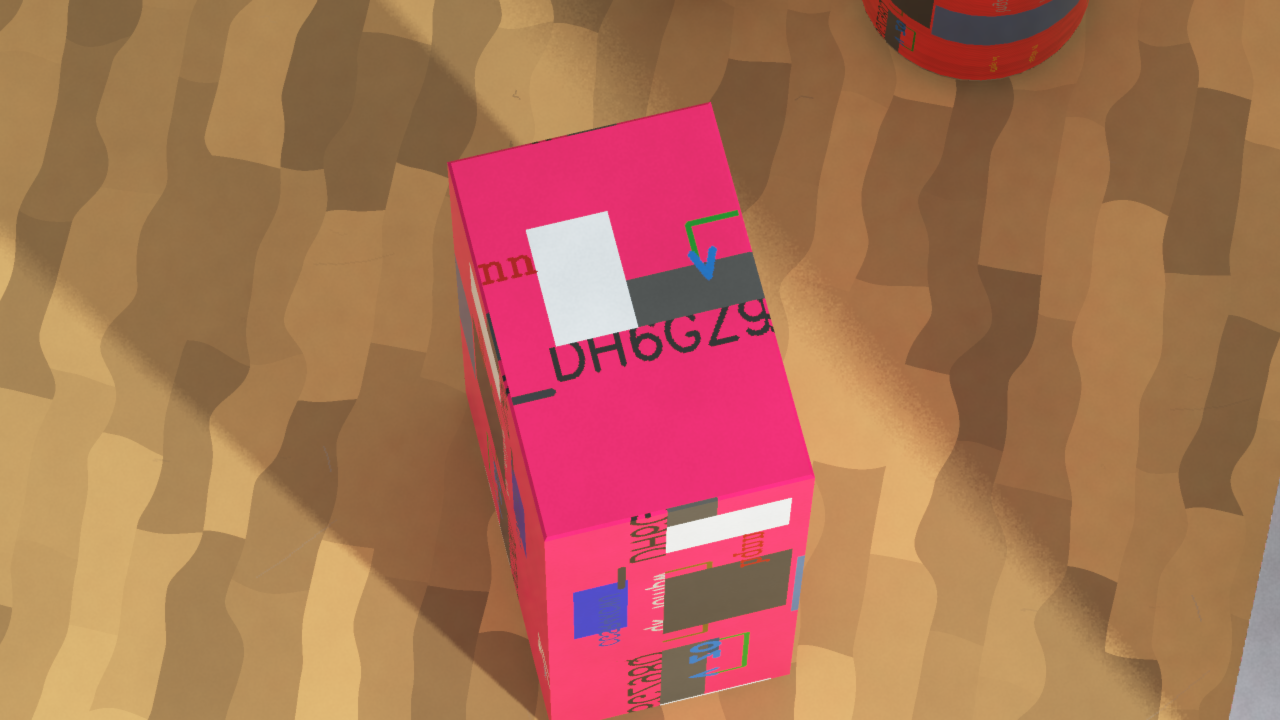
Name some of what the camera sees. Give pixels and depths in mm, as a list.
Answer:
- box [631,413]: 1132 mm

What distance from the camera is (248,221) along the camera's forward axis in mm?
1327

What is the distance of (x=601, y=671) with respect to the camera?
123.6cm

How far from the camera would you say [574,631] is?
119.6 centimetres

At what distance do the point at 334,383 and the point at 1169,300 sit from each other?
0.23 meters

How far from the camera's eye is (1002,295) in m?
1.32

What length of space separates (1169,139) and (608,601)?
0.828ft

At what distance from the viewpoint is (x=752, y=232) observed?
1327mm

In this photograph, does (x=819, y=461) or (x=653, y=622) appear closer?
(x=653, y=622)

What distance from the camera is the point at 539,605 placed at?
1.20 metres

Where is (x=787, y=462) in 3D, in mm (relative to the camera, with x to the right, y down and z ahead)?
(35, 24, 1128)

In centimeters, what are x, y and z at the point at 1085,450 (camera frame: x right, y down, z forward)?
(12.1, 2.5, 130.6)

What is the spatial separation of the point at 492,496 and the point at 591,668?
3.33 inches

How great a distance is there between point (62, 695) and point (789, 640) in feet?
0.64

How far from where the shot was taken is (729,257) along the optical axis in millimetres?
1146

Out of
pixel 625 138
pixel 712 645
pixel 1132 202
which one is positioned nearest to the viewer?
pixel 625 138

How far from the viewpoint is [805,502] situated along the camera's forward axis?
114.4 centimetres

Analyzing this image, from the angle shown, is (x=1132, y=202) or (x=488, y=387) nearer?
(x=488, y=387)
